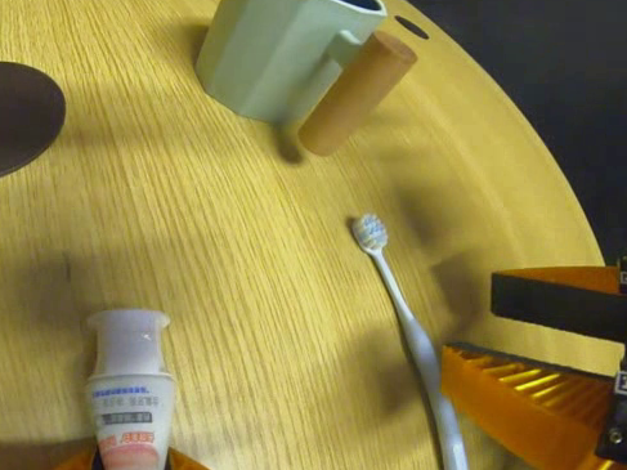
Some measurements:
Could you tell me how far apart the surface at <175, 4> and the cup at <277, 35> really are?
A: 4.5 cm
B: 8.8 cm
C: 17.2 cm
C: 17.2 cm

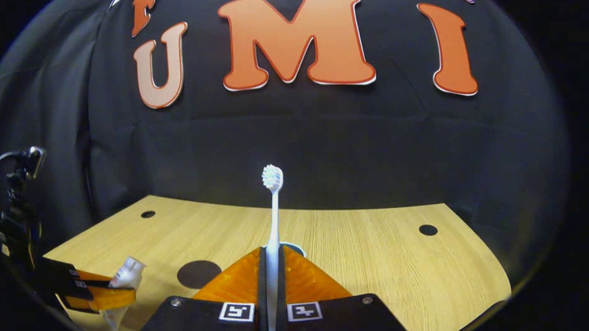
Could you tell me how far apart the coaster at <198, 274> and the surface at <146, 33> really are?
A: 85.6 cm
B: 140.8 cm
A: 85.6 cm

